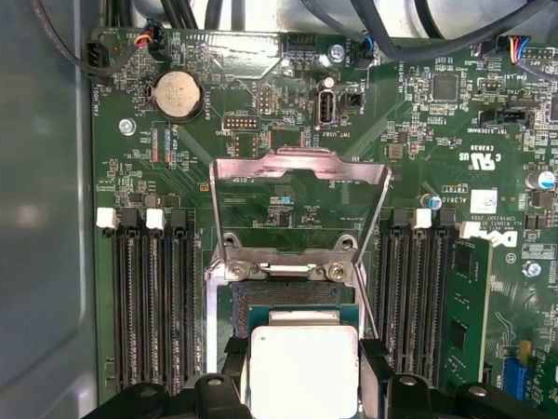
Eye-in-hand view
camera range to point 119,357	18 cm
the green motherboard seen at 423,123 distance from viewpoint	17 cm
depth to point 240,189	17 cm
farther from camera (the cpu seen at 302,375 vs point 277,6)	point 277,6
